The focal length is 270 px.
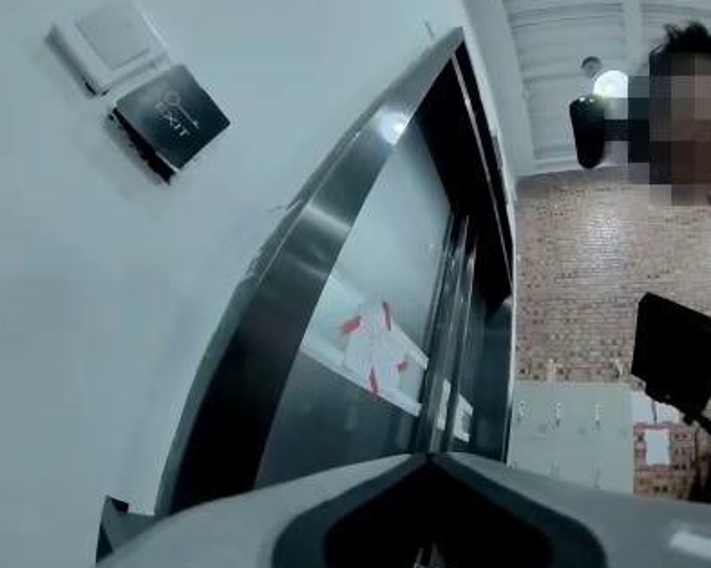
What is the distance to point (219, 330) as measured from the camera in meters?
0.263

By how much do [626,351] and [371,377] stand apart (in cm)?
253.6

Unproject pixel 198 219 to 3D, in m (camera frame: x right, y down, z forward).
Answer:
(-0.159, -0.066, 0.275)

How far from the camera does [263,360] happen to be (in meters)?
0.260

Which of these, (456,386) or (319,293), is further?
(456,386)

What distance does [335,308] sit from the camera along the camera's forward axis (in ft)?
2.288

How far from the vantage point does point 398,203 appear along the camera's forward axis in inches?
40.95

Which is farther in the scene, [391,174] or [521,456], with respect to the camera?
[521,456]

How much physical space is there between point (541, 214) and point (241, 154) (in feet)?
13.668

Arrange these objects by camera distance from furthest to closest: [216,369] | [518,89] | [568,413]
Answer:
1. [518,89]
2. [568,413]
3. [216,369]

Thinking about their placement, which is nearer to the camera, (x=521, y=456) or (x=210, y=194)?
(x=210, y=194)

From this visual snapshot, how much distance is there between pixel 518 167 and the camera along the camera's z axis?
13.360 ft

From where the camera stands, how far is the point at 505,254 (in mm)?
1904

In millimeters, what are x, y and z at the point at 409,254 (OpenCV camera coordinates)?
(209, -121, 1068)

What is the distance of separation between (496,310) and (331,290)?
194.4cm

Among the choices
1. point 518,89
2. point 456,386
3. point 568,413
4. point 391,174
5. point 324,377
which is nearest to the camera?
point 324,377

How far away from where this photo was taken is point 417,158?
123.9 cm

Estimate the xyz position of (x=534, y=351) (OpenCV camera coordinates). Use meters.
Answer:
(1.699, 0.628, 2.178)

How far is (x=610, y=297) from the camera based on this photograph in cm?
203.3

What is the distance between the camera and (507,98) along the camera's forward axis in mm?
3360

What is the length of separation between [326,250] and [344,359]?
41.6cm

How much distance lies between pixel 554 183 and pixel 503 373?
144.63 inches

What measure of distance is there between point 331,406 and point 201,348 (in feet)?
1.485
